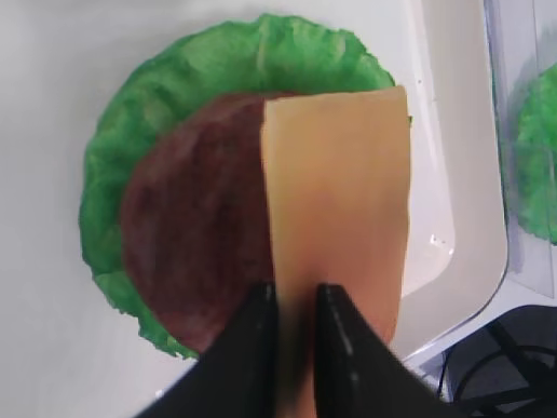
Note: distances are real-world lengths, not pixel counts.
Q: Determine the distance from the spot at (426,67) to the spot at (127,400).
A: 0.177 m
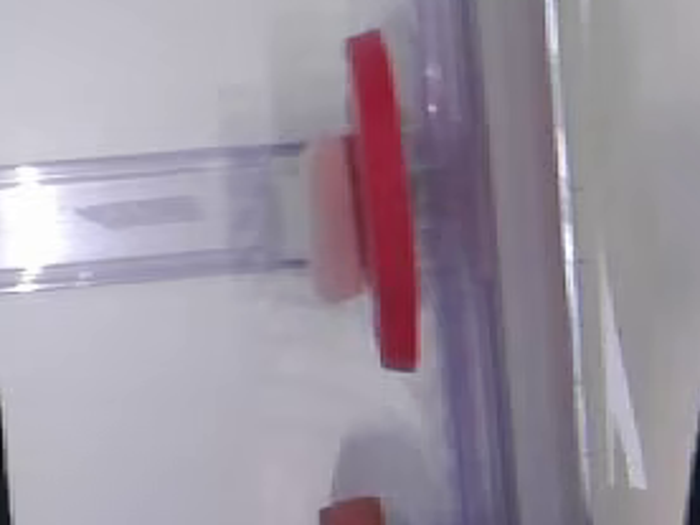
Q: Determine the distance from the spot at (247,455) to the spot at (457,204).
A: 0.091 m
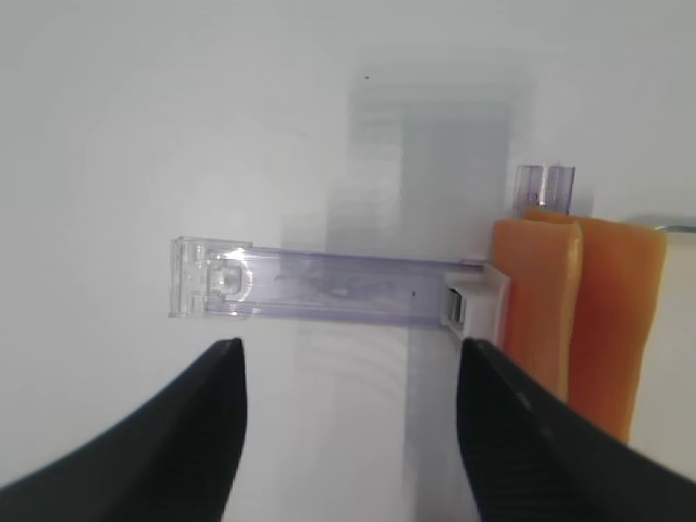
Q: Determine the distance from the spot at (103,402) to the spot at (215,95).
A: 0.165 m
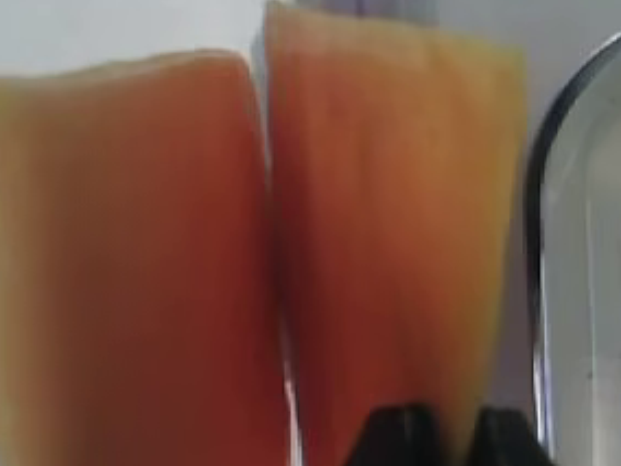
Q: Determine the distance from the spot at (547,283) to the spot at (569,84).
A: 0.035 m
